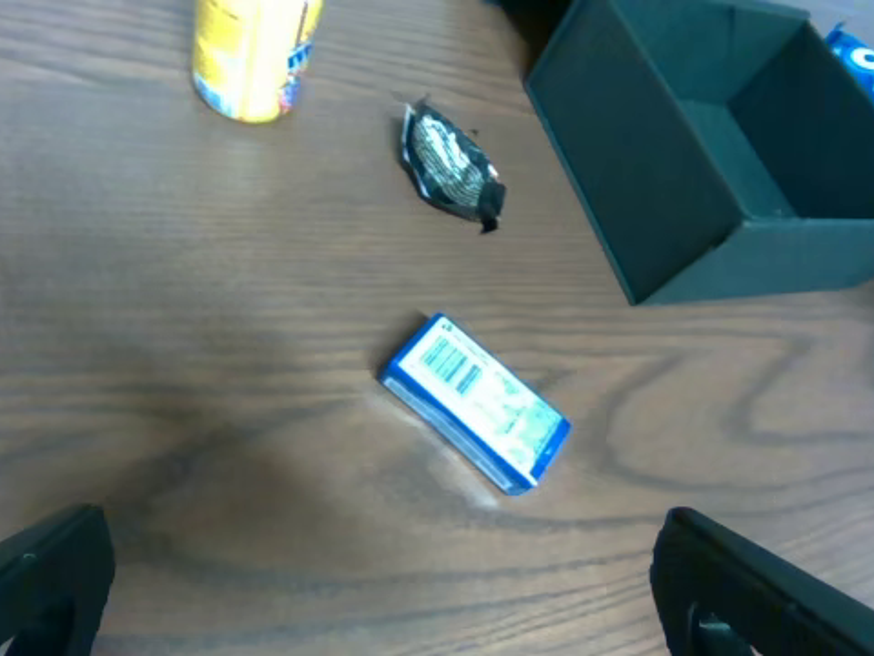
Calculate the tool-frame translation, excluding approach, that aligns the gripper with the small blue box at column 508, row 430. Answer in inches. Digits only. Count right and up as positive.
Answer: 2.1, -2.8
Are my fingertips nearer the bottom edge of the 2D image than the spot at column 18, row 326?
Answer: yes
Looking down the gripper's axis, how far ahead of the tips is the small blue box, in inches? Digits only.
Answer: 5.0
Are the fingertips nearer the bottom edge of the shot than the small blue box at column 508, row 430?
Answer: yes
